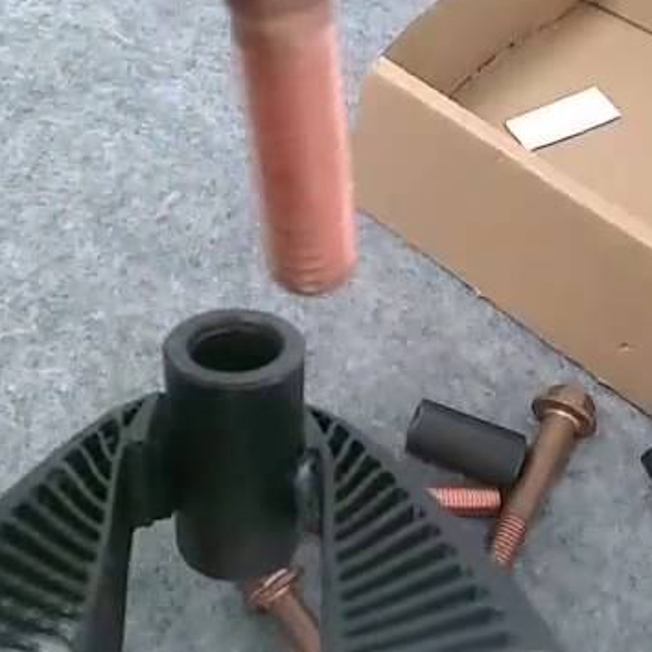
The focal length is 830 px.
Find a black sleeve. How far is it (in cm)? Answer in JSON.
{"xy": [231, 433], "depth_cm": 11.6}
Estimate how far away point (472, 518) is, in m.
0.260
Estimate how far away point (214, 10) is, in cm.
38.8
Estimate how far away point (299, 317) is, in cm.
29.6
